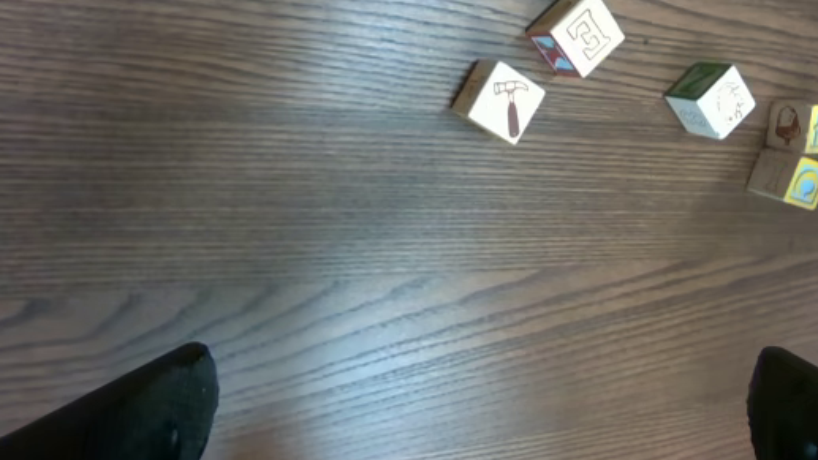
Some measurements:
With x increasing rightward, is the step dx from the pale block at [575, 33] to the image centre positive?
(a) yes
(b) no
Answer: (b) no
If I push the pale block at [575, 33] from its right side, will it move away from the centre or toward the centre of the photo?
(a) away from the centre
(b) toward the centre
Answer: (b) toward the centre
